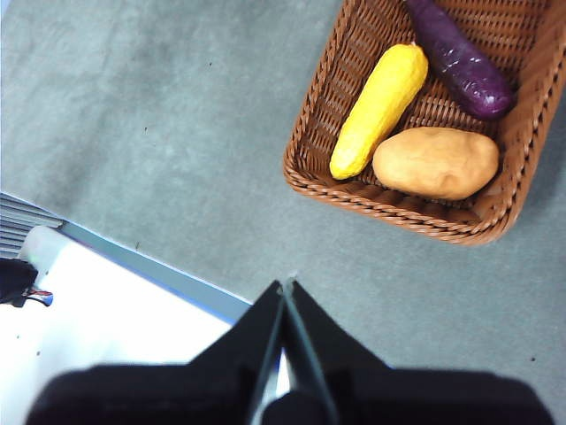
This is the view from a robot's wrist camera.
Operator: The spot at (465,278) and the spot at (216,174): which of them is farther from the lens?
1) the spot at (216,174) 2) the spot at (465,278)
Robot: 1) the spot at (216,174)
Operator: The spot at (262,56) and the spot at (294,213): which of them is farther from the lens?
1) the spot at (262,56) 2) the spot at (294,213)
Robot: 1) the spot at (262,56)
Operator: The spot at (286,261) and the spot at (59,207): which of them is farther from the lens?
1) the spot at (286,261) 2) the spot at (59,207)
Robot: 2) the spot at (59,207)
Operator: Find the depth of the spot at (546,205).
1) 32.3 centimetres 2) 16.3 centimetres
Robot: 1) 32.3 centimetres
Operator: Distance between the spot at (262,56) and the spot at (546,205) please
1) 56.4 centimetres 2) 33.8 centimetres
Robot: 2) 33.8 centimetres
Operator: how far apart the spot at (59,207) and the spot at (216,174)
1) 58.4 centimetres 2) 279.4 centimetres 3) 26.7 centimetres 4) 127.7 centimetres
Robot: 3) 26.7 centimetres
